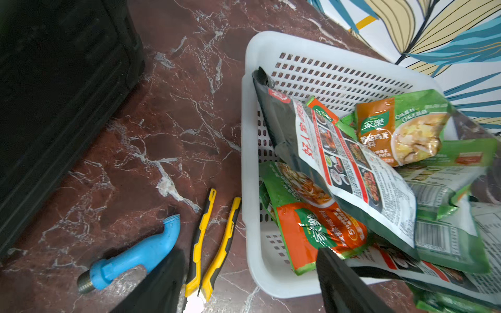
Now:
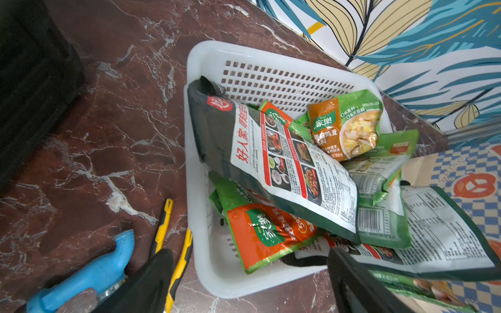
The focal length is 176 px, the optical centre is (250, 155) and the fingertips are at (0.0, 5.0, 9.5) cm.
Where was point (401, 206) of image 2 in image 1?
[472, 225]
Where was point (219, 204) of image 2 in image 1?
[267, 200]
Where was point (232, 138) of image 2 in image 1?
[296, 131]
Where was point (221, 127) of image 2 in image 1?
[284, 119]
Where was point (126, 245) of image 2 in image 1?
[174, 229]
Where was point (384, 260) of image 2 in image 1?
[454, 284]
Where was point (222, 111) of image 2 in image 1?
[283, 103]
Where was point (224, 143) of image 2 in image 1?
[289, 136]
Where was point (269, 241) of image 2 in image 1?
[320, 244]
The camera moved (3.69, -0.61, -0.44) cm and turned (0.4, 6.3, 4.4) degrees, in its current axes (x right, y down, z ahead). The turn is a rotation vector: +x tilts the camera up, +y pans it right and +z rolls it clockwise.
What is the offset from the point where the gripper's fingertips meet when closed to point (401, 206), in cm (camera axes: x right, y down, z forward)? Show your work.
In image 1: (472, 225)
Lens distortion: small
With the camera's turn undone = (472, 225) rotated by (-0.4, -6.3, -4.4) degrees = (432, 203)
Disparity in x = 432 - 401 = 31 px
Pixels from centre = 432 - 250 = 182 px
Depth = (focal length * move right - pixels from centre * move ahead) / disparity = (176 * 3.69 - 182 * (-0.44)) / 31 = (649.44 - (-80.08)) / 31 = 729.52 / 31 = 23.5 cm
Right of the camera: about 20.3 cm
Down from the camera: about 6.4 cm
From the fingertips = (right, down, depth) - fingertips = (20.3, 6.4, 23.5) - (0.0, 5.0, 9.5) = (20.3, 1.4, 14.0) cm
Between the fingers? no
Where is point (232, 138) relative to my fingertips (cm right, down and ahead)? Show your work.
In image 1: (296, 131)
Lens distortion: small
With the camera's turn undone = (296, 131) rotated by (-0.4, -6.3, -4.4) degrees = (274, 130)
Disparity in x = 274 - 232 = 42 px
Pixels from centre = 274 - 250 = 24 px
Depth = (focal length * move right - pixels from centre * move ahead) / disparity = (176 * 3.69 - 24 * (-0.44)) / 42 = (649.44 - (-10.56)) / 42 = 660 / 42 = 15.7 cm
Right of the camera = (x - centre x) * depth / focal length = (232 - 250) * 15.7 / 176 = -1.6 cm
Down from the camera = (y - centre y) * depth / focal length = (138 - 155) * 15.7 / 176 = -1.5 cm
From the fingertips = (right, down, depth) - fingertips = (-1.6, -1.5, 15.7) - (0.0, 5.0, 9.5) = (-1.6, -6.5, 6.2) cm
Between the fingers? no
